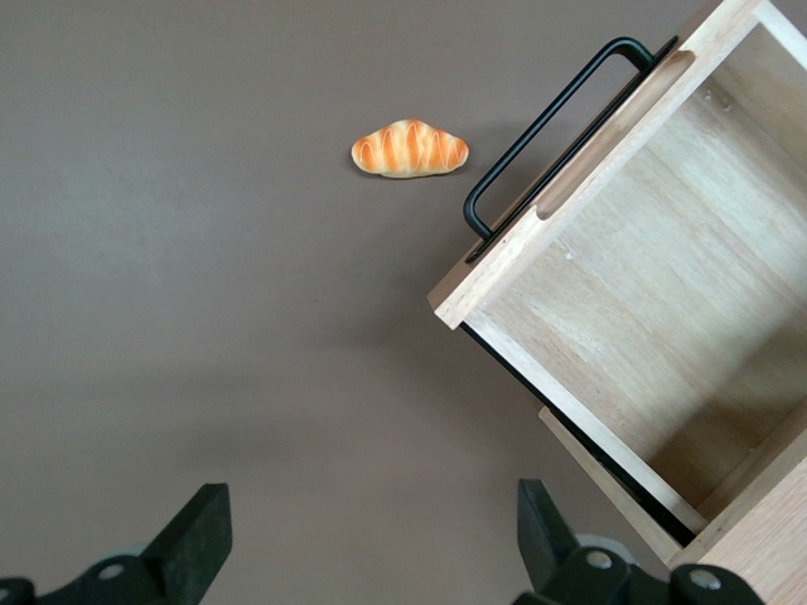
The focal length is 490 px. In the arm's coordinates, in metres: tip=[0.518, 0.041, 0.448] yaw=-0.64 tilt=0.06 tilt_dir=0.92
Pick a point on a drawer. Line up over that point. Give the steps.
Drawer: at (655, 304)
Going straight down, the gripper lands at: (395, 315)
Error right in the image ≈ 0.219 m
Error up in the image ≈ 0.029 m
Image right, in the arm's axes = (cos(yaw), sin(yaw)) = (cos(-0.64), sin(-0.64)) = (0.802, -0.597)
Image up, in the arm's axes = (-sin(yaw), cos(yaw)) = (0.597, 0.802)
Move = error right × image right + error up × image up = 0.219 × (0.802, -0.597) + 0.029 × (0.597, 0.802) = (0.193, -0.107) m
Target = tip + move = (0.518, 0.041) + (0.193, -0.107) = (0.711, -0.066) m
Distance to move = √(0.193² + (-0.107)²) = 0.221 m
Already lined up (within 0.02 m)? 0.221 ≥ 0.02, so no
